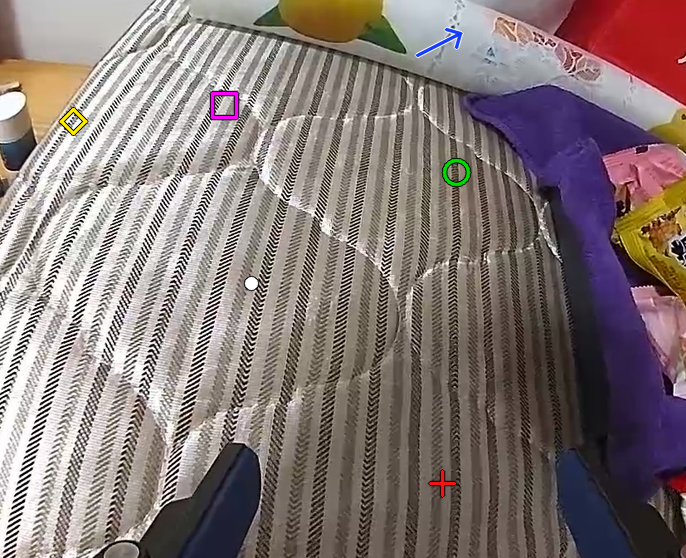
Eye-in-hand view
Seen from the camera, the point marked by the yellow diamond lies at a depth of 211 mm.
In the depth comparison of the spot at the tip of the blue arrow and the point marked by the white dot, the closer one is the point marked by the white dot.
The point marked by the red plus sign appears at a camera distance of 164 mm.
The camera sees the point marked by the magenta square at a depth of 240 mm.
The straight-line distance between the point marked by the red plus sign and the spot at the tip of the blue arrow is 234 mm.
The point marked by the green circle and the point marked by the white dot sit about 128 mm from each other.
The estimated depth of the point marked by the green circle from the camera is 258 mm.
